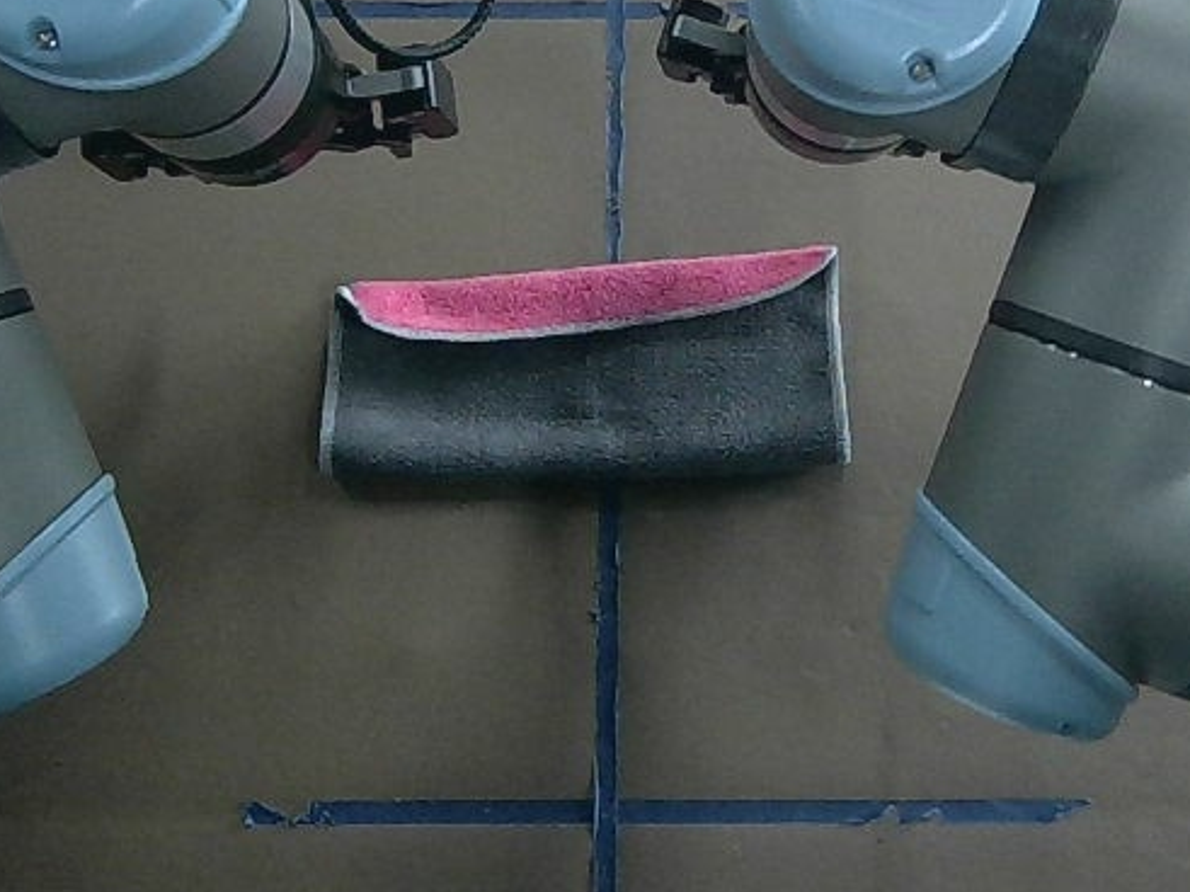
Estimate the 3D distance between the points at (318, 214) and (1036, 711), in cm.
49.7
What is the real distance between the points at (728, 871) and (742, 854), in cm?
1.0
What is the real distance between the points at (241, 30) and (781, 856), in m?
0.453
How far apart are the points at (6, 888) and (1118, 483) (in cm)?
54.1
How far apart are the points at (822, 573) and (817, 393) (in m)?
0.084
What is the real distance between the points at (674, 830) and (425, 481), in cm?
19.5
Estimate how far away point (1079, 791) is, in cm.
76.2
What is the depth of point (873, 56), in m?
0.444
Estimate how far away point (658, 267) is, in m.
0.823
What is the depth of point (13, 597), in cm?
47.1
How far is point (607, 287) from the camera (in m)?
0.820
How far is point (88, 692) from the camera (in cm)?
77.1
